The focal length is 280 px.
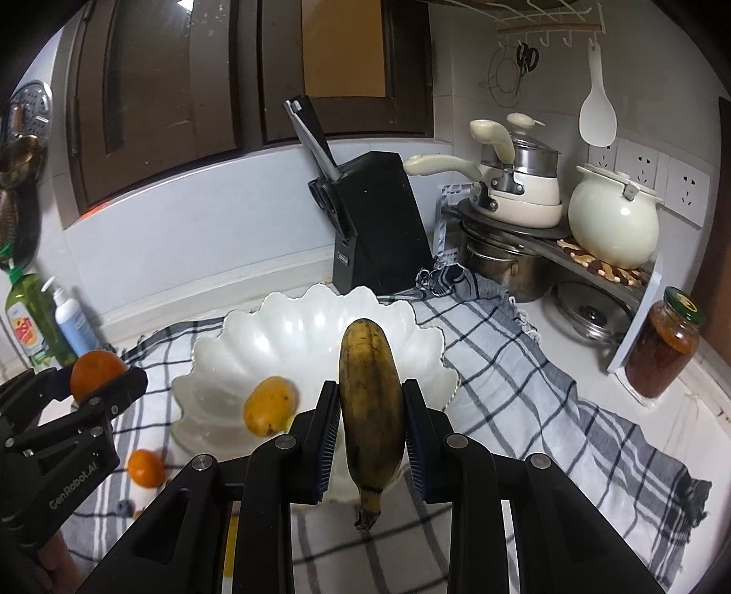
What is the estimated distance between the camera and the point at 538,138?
0.385 metres

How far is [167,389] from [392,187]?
429 mm

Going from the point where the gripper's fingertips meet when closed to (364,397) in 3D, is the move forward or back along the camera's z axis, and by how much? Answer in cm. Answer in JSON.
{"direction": "back", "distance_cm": 2.9}

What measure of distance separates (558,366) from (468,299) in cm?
18.2

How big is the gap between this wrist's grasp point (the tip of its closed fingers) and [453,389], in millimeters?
126

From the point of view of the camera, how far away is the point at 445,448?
0.073 m

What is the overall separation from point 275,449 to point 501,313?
0.405 m

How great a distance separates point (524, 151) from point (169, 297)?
64.3 cm

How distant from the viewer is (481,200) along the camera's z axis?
16.15 inches

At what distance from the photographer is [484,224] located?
1.319 ft

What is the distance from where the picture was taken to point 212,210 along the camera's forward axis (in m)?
0.389

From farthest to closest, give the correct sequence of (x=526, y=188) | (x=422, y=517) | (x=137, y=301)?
(x=137, y=301)
(x=526, y=188)
(x=422, y=517)

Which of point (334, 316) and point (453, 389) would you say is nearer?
point (453, 389)

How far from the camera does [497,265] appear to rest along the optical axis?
419mm

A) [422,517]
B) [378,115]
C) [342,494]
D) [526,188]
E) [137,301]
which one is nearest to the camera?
[342,494]

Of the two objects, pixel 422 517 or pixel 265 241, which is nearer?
pixel 422 517

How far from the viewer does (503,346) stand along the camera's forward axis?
348 mm

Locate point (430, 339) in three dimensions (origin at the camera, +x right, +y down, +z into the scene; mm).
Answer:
(65, 26, 294)

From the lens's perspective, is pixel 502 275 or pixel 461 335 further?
pixel 502 275

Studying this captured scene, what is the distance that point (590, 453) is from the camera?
0.201m

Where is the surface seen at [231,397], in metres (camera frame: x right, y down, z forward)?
(-0.159, 0.096, 0.290)

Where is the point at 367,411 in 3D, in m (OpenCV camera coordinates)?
(-0.001, 0.034, 0.097)

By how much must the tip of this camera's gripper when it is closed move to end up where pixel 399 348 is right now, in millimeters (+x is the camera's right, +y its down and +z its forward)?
(34, 3, 198)

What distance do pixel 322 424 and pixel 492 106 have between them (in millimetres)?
636

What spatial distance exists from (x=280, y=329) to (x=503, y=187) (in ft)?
1.288

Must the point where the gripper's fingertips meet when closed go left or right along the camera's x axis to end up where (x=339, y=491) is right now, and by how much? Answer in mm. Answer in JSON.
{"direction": "left", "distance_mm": 24}

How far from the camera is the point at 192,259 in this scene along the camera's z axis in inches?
16.35
